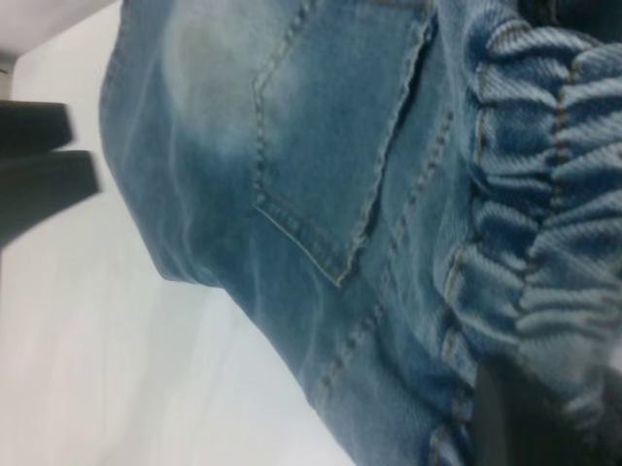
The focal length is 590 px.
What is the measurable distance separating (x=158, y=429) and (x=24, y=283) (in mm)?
382

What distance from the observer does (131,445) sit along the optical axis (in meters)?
0.495

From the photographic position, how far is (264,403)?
36.1 cm

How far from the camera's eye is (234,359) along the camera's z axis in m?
0.386

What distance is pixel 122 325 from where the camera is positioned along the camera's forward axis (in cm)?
51.7

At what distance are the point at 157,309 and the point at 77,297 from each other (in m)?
0.178

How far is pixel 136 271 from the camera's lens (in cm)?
50.2

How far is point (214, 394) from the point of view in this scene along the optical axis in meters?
0.402

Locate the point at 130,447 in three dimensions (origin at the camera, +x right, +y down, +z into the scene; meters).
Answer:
(-0.146, 0.174, 0.495)

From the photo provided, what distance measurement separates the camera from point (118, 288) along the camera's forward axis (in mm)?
529

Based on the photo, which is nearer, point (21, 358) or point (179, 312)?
point (179, 312)

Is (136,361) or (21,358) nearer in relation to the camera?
(136,361)

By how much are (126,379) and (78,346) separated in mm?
118

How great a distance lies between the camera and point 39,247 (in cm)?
70.3

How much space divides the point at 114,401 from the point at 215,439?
165 millimetres

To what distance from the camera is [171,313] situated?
0.451m

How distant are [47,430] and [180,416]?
0.314 meters

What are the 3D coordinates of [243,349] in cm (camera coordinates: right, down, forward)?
(-4.0, 7.2, 37.9)

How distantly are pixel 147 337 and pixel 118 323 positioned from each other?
0.059 m

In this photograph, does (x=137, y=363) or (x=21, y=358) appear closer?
(x=137, y=363)

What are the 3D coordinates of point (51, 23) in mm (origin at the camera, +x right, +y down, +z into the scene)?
(-299, -253, 702)
